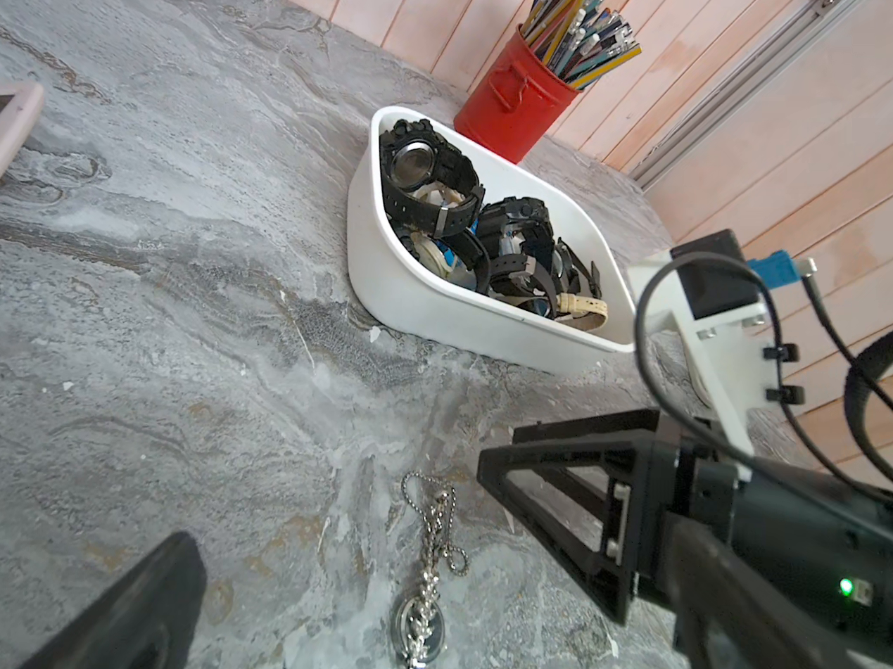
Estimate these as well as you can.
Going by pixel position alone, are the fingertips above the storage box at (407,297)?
No
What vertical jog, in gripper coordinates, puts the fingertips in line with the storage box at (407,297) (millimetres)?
47 millimetres down
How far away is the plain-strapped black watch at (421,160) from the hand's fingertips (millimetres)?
270 millimetres
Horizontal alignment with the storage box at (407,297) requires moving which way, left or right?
Left
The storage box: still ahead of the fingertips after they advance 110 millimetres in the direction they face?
Yes
